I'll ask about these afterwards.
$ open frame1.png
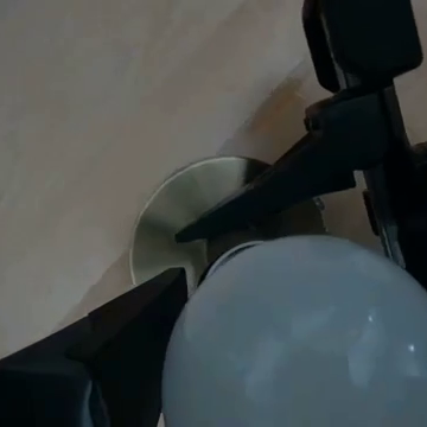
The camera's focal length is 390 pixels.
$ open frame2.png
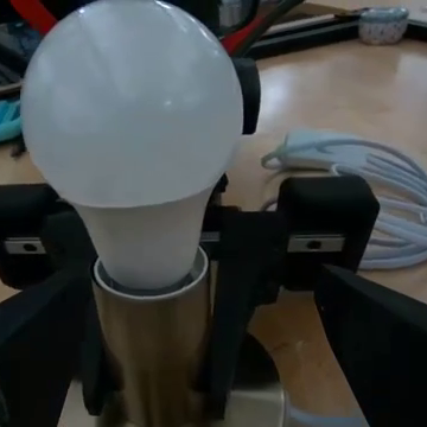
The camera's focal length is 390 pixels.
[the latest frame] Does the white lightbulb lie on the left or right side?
left
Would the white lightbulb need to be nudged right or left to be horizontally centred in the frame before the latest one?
left
